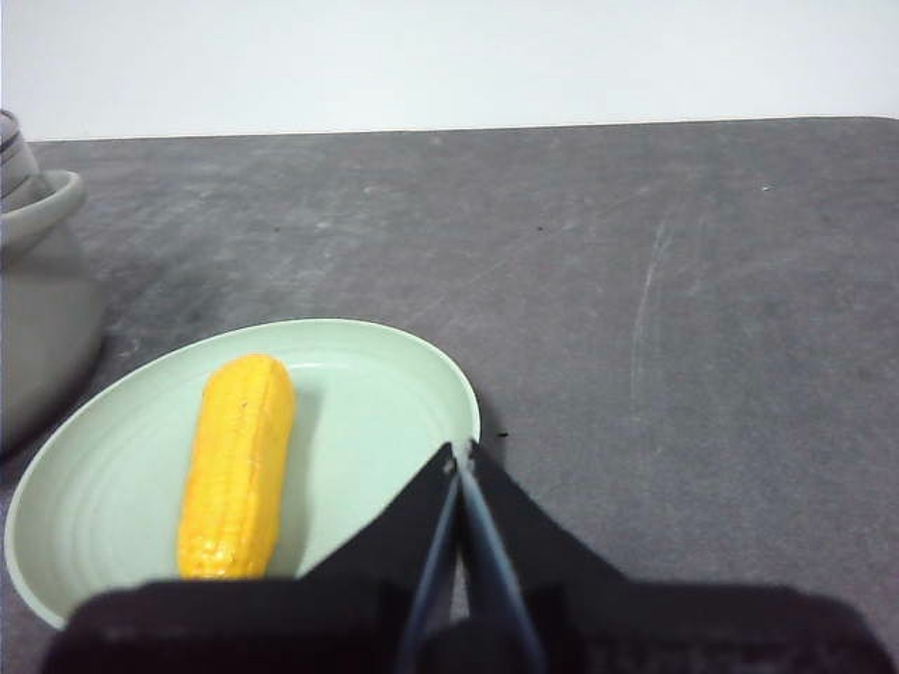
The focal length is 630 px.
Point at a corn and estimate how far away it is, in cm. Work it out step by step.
Location: (232, 492)
Opposite edges: (191, 462), (282, 474)
Apparent size = sqrt((282 - 191)**2 + (474 - 462)**2) = 92 px
Real size ~ 3.7 cm
Depth = focal length * real size / apparent size = 630 * 3.7 / 92 = 25.3 cm
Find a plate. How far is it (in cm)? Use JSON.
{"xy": [382, 399], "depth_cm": 33.1}
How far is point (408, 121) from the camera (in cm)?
77.3
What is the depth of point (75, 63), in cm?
79.6
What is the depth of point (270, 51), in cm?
75.1
